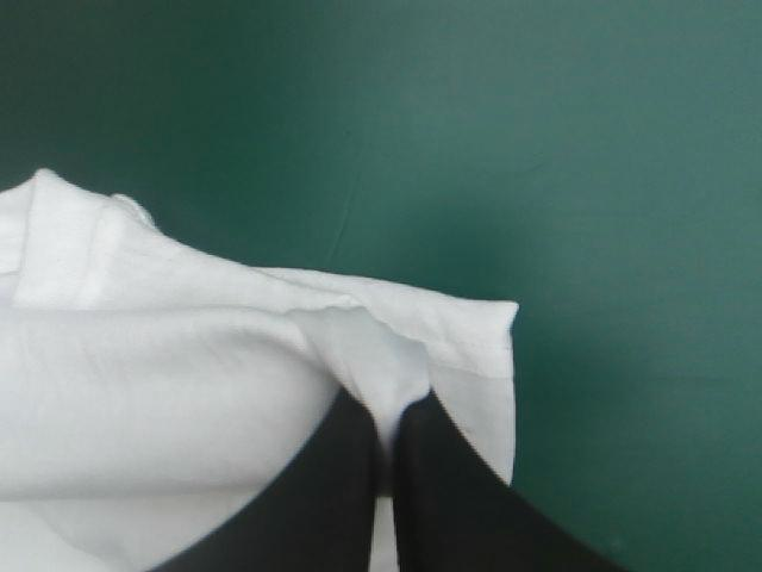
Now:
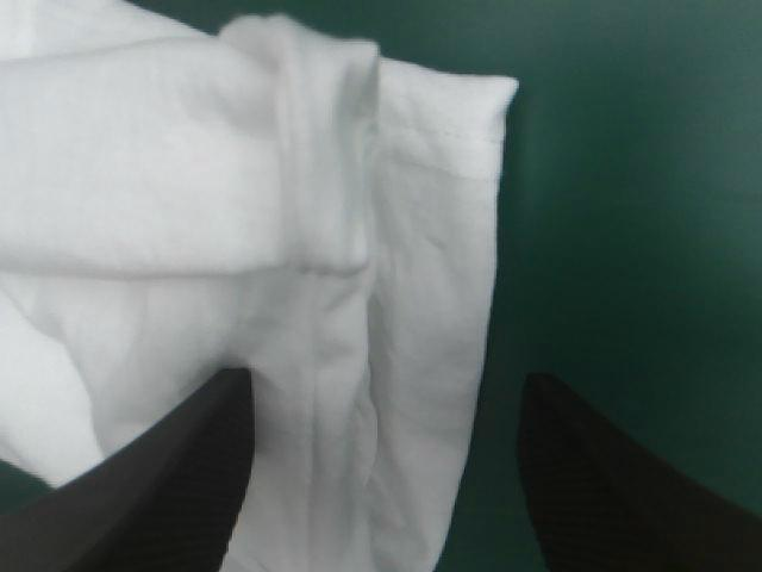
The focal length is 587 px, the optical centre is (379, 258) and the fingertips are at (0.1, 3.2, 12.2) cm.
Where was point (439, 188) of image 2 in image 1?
[468, 386]
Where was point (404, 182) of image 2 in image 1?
[436, 381]
